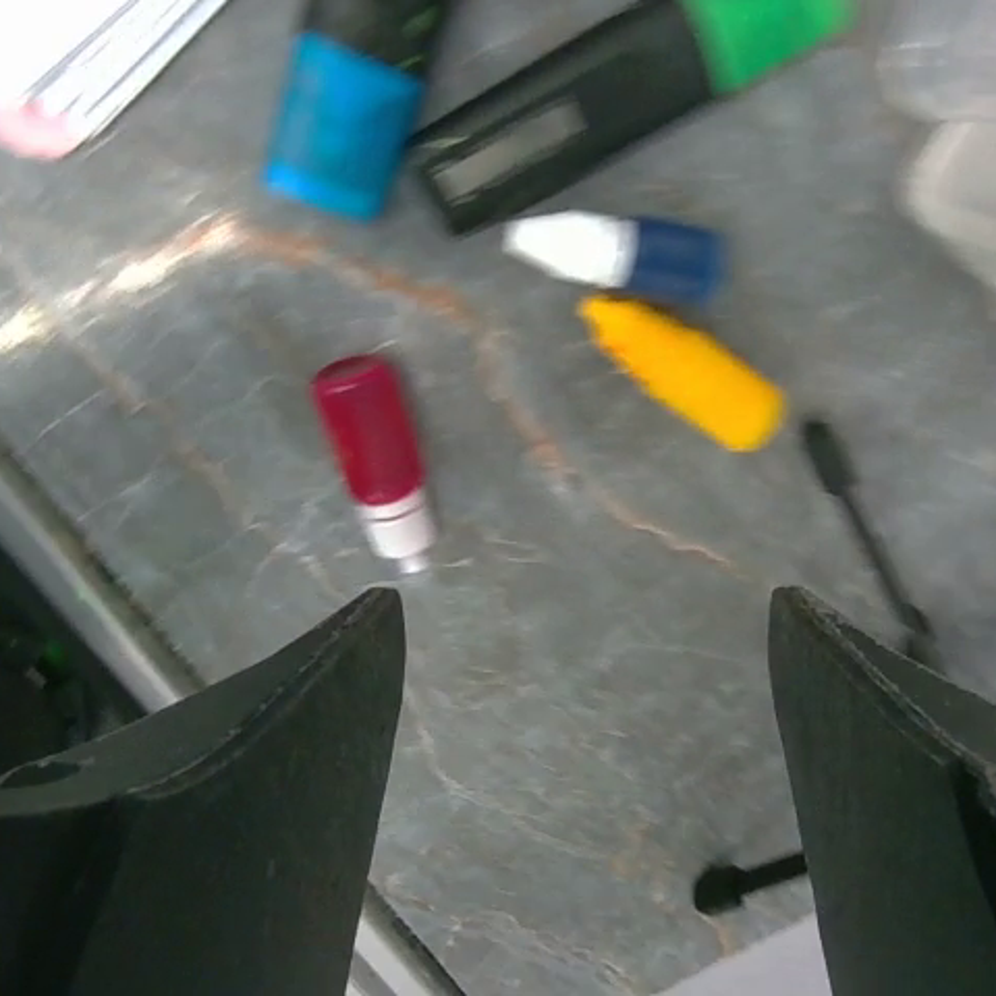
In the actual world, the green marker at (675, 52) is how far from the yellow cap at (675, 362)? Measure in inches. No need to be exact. 3 in
